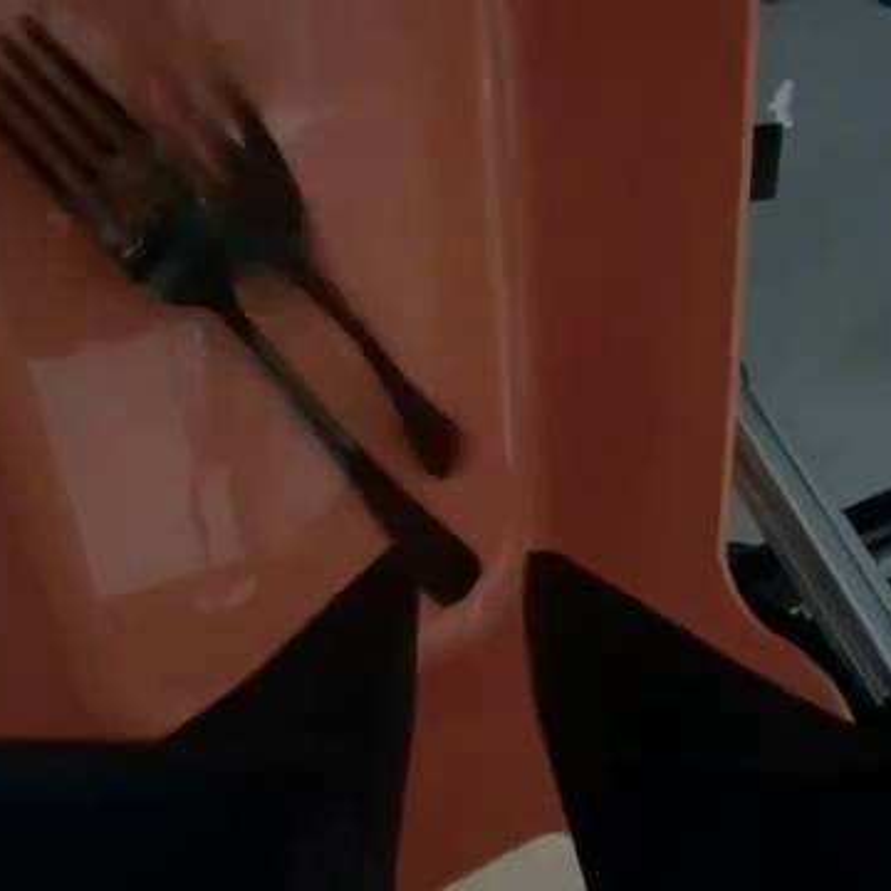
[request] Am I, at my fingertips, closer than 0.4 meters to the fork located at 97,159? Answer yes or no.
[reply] Yes.
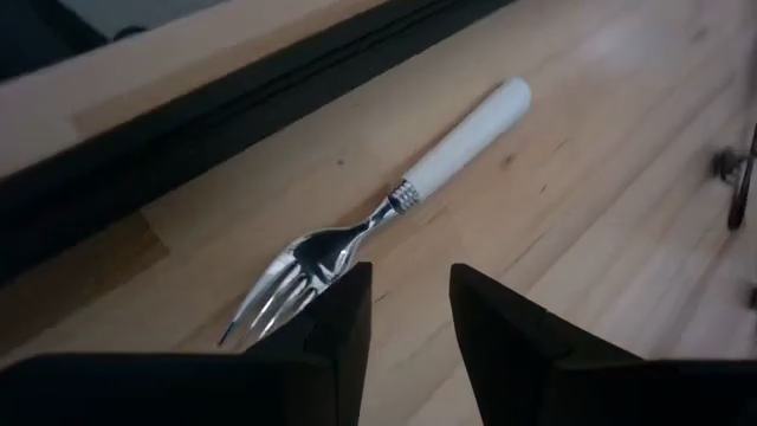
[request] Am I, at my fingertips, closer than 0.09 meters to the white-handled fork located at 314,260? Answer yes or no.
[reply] Yes.
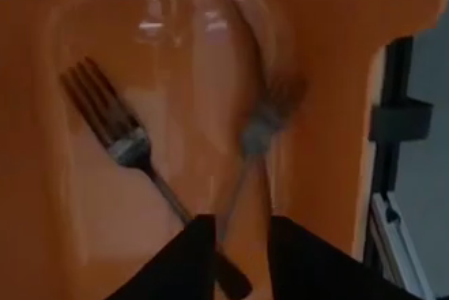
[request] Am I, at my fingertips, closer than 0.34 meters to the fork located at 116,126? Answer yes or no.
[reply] Yes.
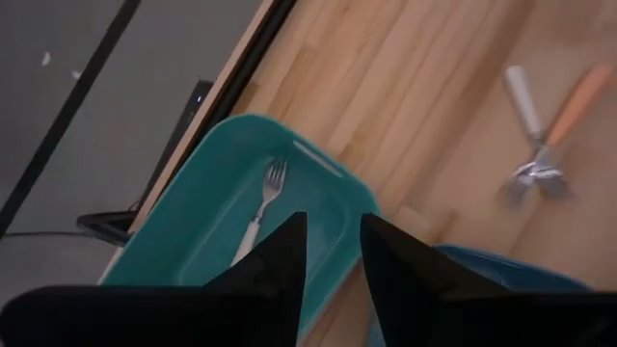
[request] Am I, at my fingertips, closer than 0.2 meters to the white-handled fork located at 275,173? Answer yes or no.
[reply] No.
